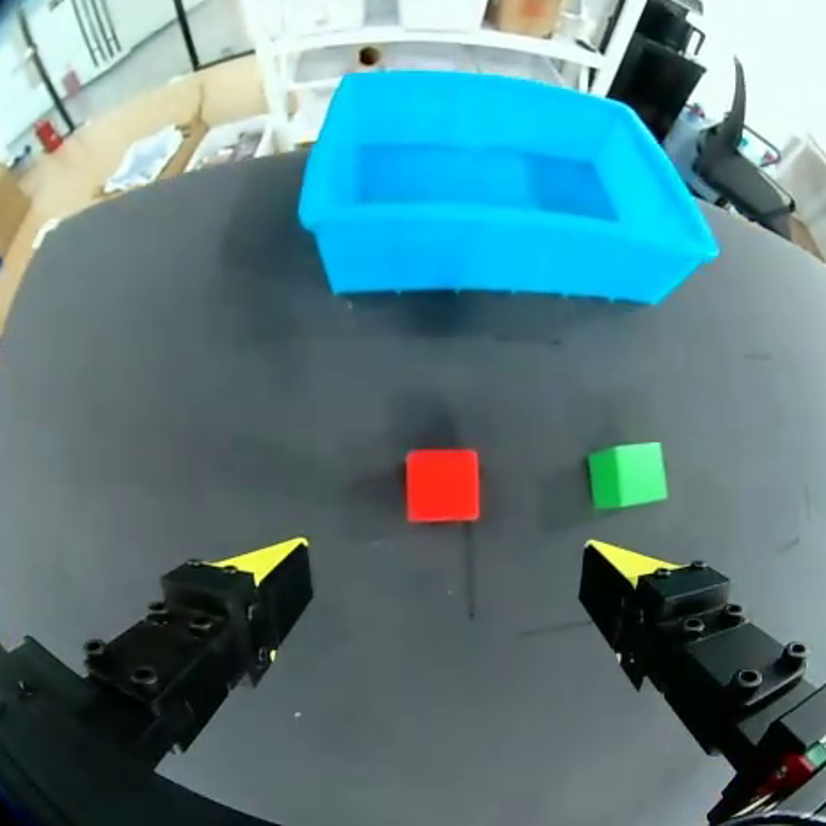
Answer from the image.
* **object width the red cube at (x=443, y=485):** 3.1 centimetres
* **the green cube at (x=627, y=476) observed depth:** 16.6 centimetres
* **closer to viewer the blue box vs the red cube at (x=443, y=485):** The red cube
* **est. distance the red cube at (x=443, y=485) to the blue box at (x=492, y=267):** 11.8 centimetres
